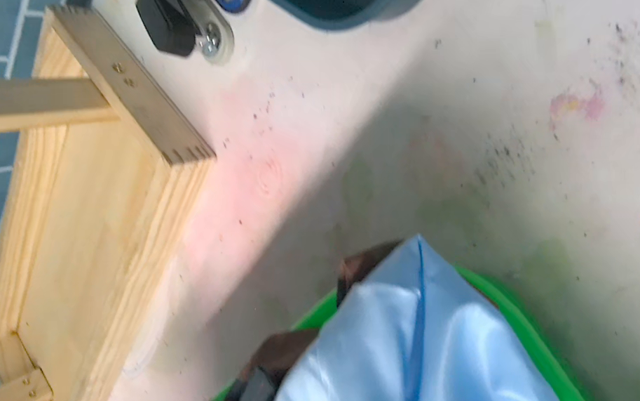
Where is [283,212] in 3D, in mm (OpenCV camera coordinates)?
(-30, 8, 409)

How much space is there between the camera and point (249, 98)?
409mm

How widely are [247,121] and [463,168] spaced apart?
0.641 feet

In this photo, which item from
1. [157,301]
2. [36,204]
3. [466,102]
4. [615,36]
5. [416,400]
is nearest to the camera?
[416,400]

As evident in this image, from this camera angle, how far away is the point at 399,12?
0.295m

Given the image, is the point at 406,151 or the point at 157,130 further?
the point at 157,130

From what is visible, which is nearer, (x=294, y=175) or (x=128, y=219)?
(x=294, y=175)

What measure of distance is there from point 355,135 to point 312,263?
0.110 metres

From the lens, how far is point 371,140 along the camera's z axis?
1.124 feet

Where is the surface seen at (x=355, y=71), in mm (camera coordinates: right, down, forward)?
(27, -88, 340)

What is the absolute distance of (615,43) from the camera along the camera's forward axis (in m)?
0.244

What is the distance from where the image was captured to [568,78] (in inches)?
10.23

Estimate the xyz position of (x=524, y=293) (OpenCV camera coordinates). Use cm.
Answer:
(12.8, 5.3, 29.8)

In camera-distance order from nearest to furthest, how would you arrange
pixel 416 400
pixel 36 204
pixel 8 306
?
pixel 416 400
pixel 36 204
pixel 8 306

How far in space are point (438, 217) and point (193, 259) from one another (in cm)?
27.4

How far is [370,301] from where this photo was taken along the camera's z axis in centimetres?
19.8

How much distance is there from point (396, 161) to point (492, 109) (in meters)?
0.075

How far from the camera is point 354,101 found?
1.135 feet

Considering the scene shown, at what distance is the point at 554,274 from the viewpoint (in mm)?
285

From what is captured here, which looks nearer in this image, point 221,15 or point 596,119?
point 596,119

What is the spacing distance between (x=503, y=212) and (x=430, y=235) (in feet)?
0.173

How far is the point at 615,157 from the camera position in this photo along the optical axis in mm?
255

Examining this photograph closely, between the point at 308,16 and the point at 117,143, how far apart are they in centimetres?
34.4
